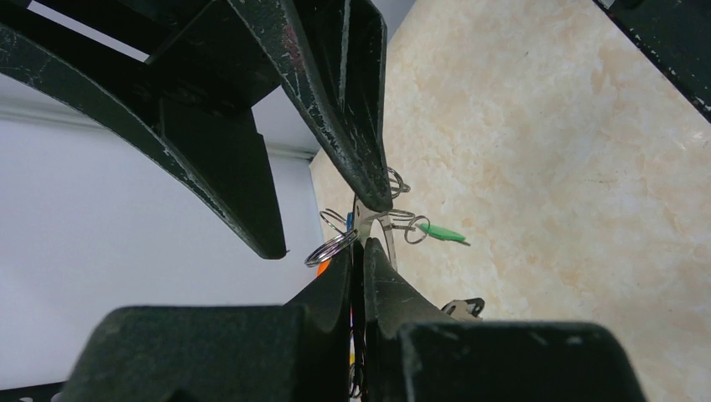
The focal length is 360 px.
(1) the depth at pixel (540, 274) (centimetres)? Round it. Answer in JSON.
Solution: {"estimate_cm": 43}
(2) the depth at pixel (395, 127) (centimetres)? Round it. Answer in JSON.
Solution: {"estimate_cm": 70}
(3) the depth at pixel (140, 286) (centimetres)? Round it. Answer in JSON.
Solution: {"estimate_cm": 69}
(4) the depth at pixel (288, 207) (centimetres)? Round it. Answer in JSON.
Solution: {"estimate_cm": 95}
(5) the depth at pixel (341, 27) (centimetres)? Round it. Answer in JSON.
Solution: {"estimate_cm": 12}
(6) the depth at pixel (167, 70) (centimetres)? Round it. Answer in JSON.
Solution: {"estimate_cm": 14}
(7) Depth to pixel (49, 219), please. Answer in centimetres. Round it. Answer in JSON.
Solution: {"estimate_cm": 68}
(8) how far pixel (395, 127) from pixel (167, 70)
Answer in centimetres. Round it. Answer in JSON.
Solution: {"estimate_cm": 58}
